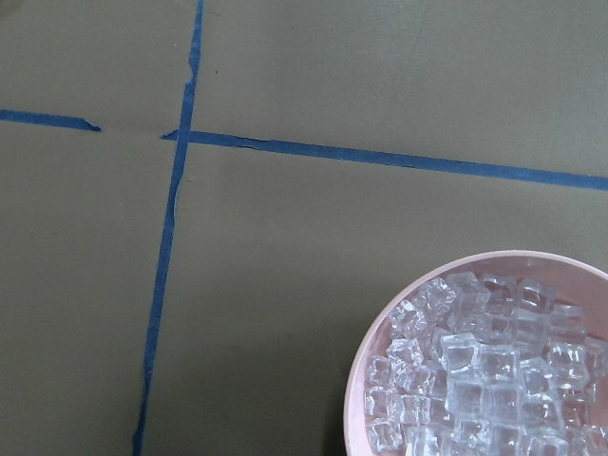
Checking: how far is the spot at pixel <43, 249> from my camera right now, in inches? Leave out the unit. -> 15.1
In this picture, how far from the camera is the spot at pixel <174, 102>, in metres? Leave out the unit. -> 0.379
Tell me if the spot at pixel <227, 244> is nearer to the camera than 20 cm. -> no
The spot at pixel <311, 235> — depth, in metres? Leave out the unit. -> 0.365
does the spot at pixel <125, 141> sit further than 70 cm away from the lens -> no
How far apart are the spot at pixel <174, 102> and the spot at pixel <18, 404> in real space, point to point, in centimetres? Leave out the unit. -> 29.6
